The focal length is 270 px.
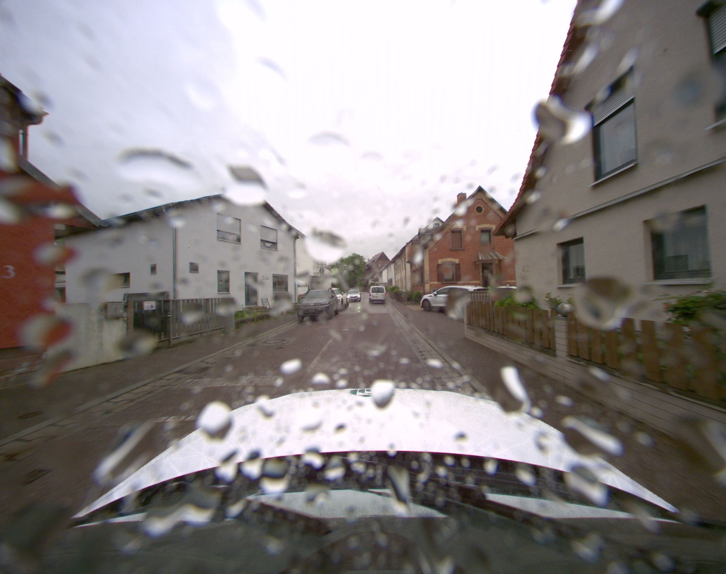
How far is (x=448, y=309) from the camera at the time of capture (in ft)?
51.2

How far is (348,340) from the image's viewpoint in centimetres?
814

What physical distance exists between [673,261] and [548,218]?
271 centimetres

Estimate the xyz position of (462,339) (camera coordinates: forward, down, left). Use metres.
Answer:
(7.51, 1.47, -2.62)

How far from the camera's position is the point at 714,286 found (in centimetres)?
344

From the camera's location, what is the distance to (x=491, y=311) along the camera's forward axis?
612 cm

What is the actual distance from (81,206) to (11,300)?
78.5 inches

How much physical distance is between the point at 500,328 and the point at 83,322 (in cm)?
861

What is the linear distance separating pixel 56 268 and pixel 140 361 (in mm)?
2457

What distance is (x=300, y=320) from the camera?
14.3 m

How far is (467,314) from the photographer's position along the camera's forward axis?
7.68 meters

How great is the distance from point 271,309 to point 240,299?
2647 mm

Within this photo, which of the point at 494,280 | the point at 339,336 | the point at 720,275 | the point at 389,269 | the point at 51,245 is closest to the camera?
the point at 720,275

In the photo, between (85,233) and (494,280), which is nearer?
(85,233)

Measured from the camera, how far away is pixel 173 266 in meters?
12.8

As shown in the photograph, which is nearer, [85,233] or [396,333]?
[85,233]

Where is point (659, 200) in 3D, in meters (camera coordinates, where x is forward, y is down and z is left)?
(4.07, -1.25, -4.37)

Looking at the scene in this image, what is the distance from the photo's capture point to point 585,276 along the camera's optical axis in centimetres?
548

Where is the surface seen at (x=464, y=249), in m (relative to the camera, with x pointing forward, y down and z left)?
(23.82, -3.07, -8.45)

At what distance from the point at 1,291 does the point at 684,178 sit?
1060 centimetres

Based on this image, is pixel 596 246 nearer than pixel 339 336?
Yes

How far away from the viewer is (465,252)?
78.2 ft

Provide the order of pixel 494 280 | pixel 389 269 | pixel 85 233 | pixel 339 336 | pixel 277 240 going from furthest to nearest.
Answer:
1. pixel 389 269
2. pixel 494 280
3. pixel 277 240
4. pixel 339 336
5. pixel 85 233
